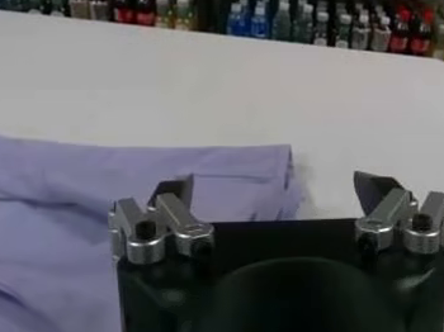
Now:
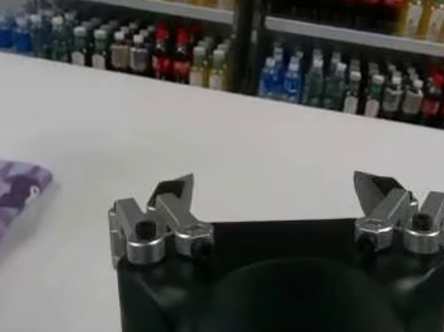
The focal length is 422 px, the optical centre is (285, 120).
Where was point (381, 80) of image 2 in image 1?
[348, 19]
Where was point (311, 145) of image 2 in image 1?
[270, 75]
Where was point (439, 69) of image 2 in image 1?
[406, 4]
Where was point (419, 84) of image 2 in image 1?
[386, 21]
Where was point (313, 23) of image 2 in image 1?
out of view
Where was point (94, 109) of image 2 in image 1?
[47, 54]
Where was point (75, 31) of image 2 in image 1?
out of view
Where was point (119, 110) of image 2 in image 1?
[74, 54]
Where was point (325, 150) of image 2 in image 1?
[283, 79]
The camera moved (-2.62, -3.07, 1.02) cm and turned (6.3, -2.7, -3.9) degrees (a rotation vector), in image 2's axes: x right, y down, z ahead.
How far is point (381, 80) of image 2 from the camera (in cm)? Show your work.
Same point in image 1: (348, 19)
Lens distortion: small
Corrected for the turn = (348, 19) rotated by (-6.3, 2.7, 3.9) degrees = (372, 71)
Disparity in x = 372 - 381 = -9 px, too small to triangulate
Estimated depth ~ 146.8 cm
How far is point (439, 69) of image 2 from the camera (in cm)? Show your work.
Same point in image 1: (406, 4)
Lens distortion: small
Corrected for the turn = (406, 4) rotated by (-6.3, 2.7, 3.9) degrees = (431, 60)
Disparity in y = 60 - 69 = -9 px, too small to triangulate
Estimated depth ~ 151.8 cm
